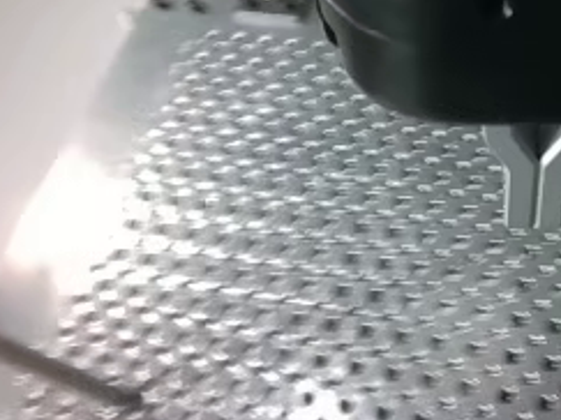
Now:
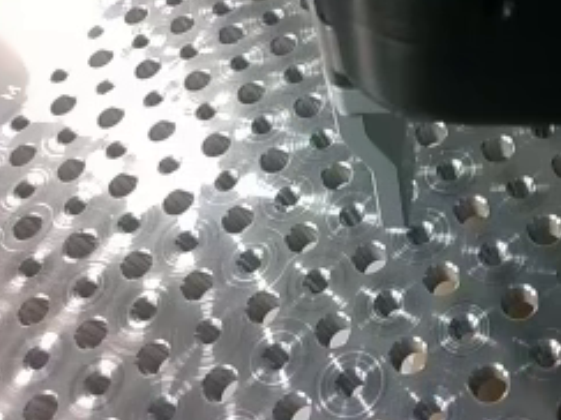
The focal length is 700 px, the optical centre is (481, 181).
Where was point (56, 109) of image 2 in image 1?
out of view
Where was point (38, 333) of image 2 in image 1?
out of view
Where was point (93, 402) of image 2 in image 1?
out of view
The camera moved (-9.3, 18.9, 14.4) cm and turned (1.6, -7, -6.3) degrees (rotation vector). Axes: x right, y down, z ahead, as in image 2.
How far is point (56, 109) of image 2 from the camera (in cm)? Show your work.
In image 1: out of view, so can't triangulate
Depth by eye ≈ 22.5 cm
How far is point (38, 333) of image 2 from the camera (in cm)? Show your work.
In image 1: out of view, so can't triangulate
Depth by eye ≈ 18.1 cm
